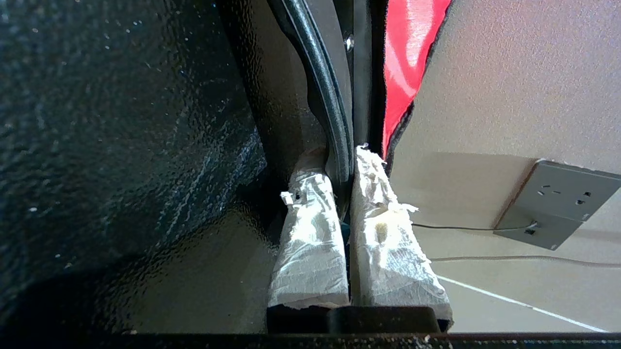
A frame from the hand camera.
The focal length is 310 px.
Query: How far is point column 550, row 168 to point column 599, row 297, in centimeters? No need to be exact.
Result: 34cm
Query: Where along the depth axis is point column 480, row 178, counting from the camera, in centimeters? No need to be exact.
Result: 47cm
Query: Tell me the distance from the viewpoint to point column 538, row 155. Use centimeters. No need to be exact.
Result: 41cm
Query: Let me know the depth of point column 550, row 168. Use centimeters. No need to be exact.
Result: 41cm
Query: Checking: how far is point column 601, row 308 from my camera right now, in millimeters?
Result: 579mm
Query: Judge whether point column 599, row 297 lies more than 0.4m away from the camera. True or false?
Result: true
